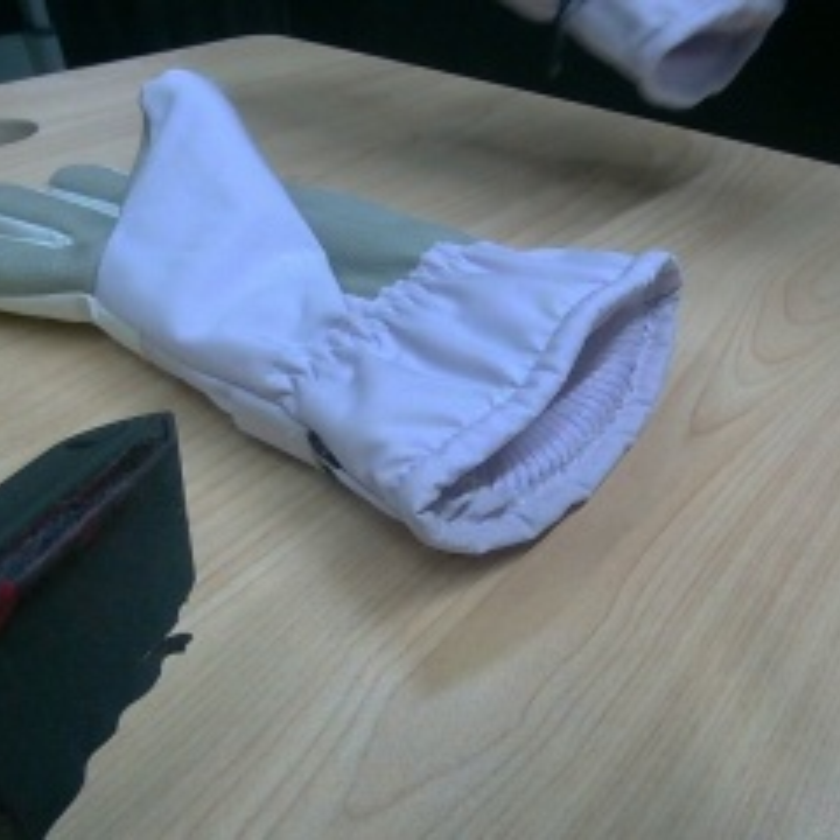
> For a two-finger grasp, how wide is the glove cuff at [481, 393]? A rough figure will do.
Something like 0.07 metres.
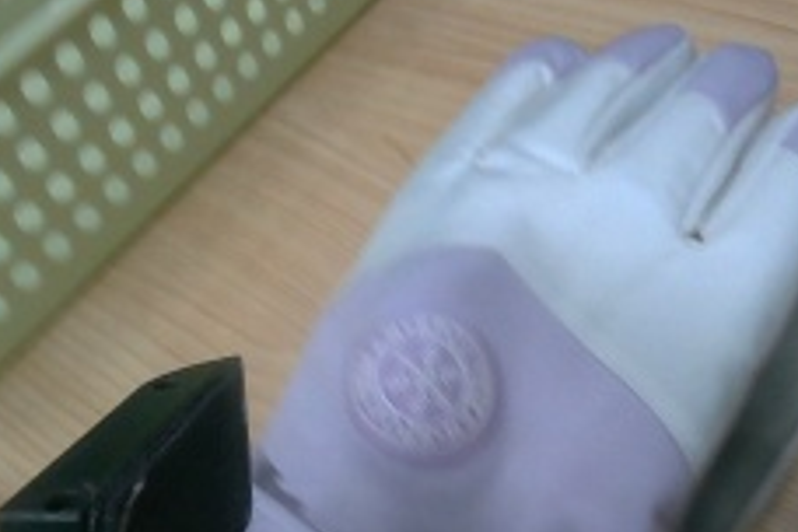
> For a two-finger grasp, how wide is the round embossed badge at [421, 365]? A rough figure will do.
Something like 0.03 metres.
